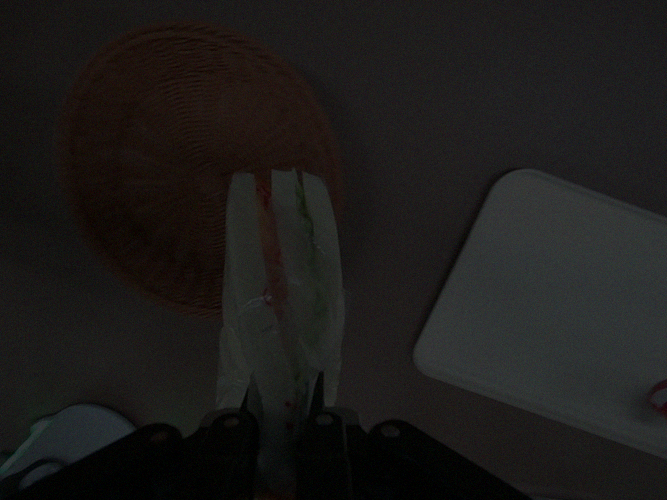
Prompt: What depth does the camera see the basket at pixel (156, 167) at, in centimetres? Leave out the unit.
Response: 44.1

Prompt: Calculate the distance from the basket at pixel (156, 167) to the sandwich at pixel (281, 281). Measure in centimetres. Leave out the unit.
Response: 35.6

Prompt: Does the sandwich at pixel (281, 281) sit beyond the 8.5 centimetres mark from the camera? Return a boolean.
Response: true

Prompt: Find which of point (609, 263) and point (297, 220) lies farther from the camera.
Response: point (609, 263)

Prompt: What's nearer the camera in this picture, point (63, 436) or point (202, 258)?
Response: point (202, 258)

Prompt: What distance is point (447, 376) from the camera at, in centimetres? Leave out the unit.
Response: 50.2

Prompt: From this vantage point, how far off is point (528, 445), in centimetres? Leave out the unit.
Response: 53.1

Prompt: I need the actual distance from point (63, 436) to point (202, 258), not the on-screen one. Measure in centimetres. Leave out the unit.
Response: 32.8

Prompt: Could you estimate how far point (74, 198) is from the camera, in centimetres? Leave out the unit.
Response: 42.1

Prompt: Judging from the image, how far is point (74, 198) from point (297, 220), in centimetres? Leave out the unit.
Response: 36.6

